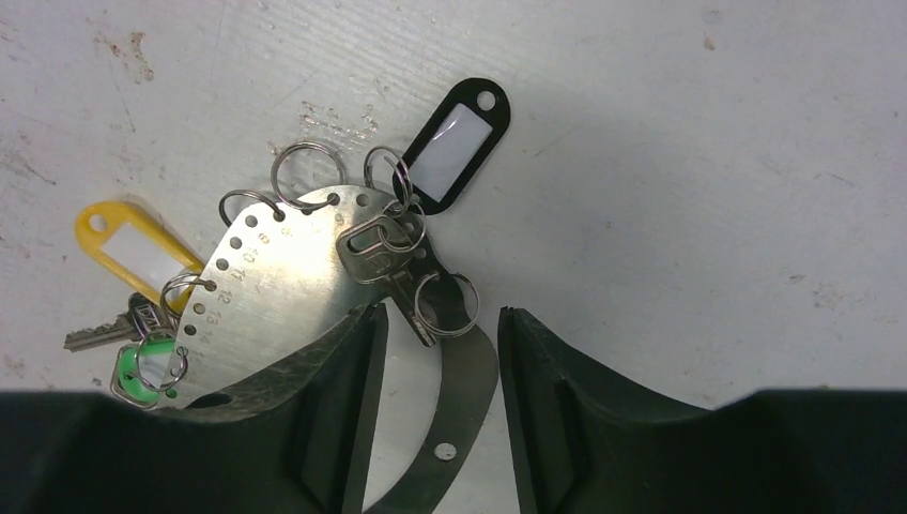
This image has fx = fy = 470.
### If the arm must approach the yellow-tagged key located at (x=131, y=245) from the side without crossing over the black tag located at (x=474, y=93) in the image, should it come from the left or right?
Left.

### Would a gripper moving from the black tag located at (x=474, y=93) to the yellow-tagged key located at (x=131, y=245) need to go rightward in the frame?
No.

